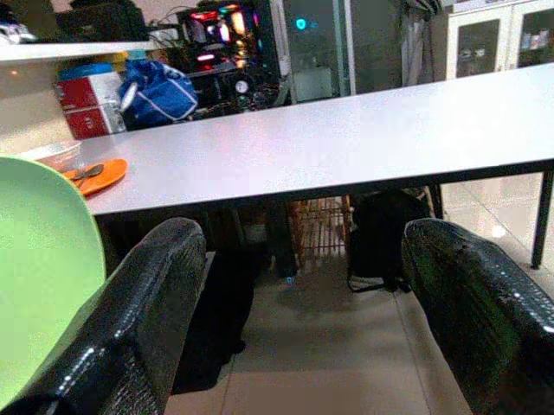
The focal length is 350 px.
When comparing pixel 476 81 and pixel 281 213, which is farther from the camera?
pixel 281 213

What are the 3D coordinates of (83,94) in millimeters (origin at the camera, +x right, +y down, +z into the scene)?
(-666, -372, 1198)

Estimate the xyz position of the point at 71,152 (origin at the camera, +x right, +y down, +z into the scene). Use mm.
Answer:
(-465, -113, 788)

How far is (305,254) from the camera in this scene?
147.9 cm

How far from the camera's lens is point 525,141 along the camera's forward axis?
48.7 centimetres

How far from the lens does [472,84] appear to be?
85.7 centimetres

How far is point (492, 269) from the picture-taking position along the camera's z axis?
2.65 inches

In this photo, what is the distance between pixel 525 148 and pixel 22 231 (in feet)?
1.877

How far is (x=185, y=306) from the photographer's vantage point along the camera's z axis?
8.5 centimetres

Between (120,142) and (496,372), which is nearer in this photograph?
(496,372)

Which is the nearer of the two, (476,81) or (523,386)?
(523,386)

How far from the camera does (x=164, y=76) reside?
1.267 meters

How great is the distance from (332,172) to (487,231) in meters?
1.150

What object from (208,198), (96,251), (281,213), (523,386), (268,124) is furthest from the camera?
(281,213)

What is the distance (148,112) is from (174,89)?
12.5cm

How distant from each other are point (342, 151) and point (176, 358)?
21.42 inches

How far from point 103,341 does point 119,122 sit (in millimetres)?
1367

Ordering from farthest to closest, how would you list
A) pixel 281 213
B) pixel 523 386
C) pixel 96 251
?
pixel 281 213
pixel 96 251
pixel 523 386

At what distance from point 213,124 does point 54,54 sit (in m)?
0.496

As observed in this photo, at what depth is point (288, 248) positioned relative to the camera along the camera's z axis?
130.8 centimetres

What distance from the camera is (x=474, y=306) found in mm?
68

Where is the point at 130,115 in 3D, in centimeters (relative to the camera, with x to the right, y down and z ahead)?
(-52.9, -31.5, 125.7)

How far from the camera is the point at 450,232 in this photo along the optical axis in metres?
0.083
